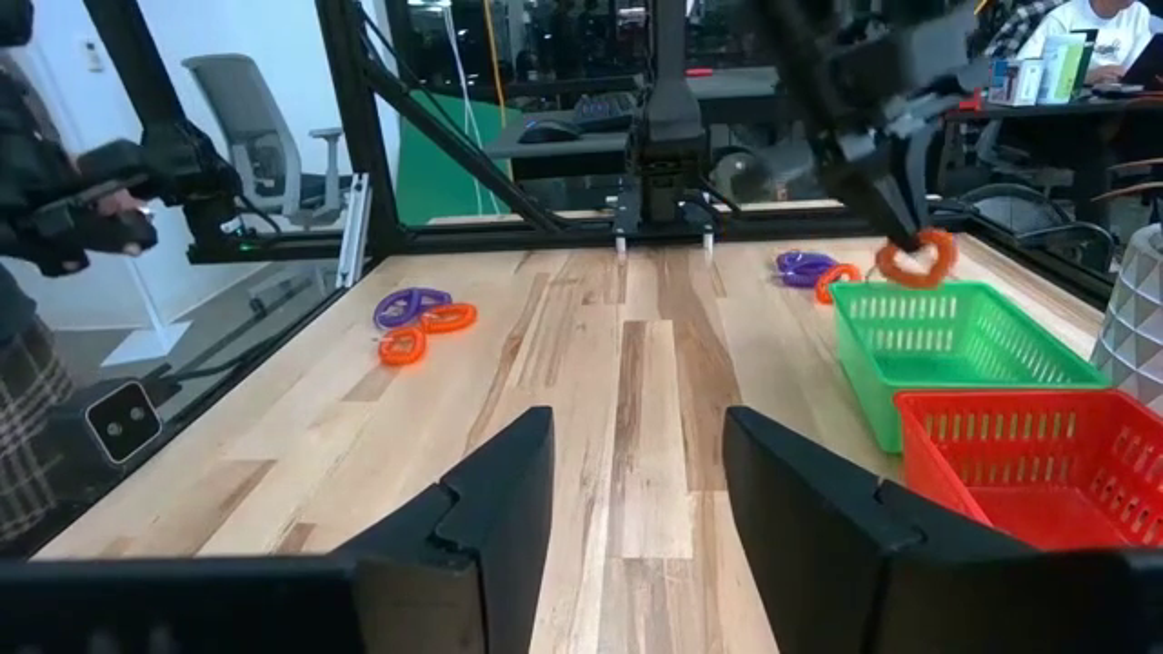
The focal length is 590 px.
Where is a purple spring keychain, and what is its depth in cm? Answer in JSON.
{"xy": [802, 266], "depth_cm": 62.9}
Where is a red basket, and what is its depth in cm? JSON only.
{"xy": [1036, 460], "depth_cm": 31.1}
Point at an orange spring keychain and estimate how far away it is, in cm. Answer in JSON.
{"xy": [934, 237], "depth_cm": 37.6}
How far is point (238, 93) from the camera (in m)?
2.52
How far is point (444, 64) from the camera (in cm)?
334.9
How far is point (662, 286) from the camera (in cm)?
61.8
